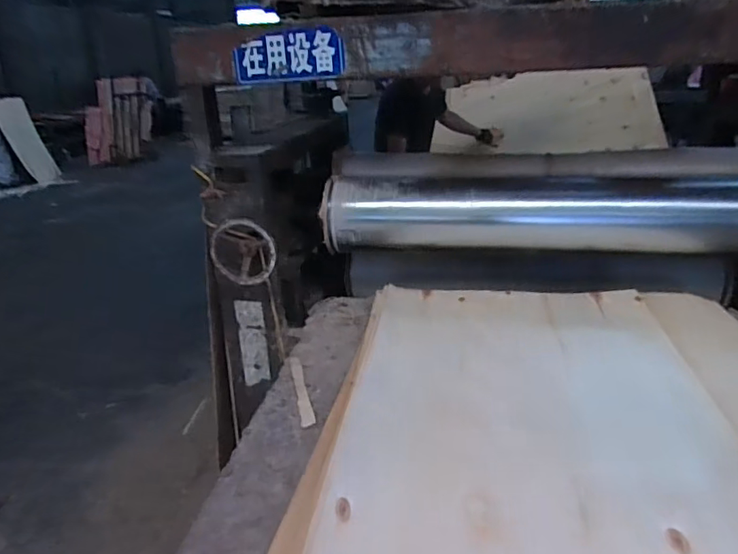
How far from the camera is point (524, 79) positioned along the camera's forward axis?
2.587m

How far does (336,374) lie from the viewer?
1138mm

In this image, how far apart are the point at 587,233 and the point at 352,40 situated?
0.761 meters

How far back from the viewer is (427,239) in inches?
55.77

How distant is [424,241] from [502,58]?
0.525 m

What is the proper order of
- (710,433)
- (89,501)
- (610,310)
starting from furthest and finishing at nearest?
(89,501), (610,310), (710,433)

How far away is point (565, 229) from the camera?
1.360 m

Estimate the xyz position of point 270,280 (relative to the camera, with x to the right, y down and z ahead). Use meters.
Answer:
(-0.236, 0.007, 1.261)

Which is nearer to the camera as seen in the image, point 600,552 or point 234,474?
point 600,552

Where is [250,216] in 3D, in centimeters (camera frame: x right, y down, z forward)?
(-27.5, -14.1, 122.5)

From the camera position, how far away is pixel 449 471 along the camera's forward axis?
793mm

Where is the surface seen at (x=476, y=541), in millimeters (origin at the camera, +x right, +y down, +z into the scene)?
(139, 343, 684)

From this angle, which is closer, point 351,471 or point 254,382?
point 351,471

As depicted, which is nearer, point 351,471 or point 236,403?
point 351,471

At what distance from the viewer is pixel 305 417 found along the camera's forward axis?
3.312 feet

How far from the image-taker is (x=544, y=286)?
1.583m

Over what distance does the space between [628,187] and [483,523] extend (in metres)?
0.957

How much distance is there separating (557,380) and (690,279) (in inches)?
26.86

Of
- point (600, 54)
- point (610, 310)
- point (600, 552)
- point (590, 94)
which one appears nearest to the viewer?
point (600, 552)

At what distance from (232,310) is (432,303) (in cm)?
50.8

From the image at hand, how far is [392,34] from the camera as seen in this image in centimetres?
103.6

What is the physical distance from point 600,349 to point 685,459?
0.321 m

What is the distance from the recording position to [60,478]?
6.419ft
